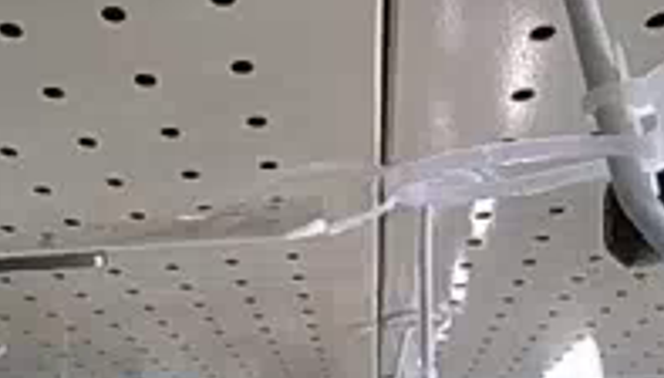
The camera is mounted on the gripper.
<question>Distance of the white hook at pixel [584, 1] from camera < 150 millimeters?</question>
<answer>yes</answer>
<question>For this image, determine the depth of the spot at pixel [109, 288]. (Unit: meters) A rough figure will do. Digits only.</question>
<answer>0.36</answer>
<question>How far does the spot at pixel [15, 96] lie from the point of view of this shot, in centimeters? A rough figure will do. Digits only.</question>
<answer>21</answer>
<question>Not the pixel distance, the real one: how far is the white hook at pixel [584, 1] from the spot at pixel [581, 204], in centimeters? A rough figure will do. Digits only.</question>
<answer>22</answer>
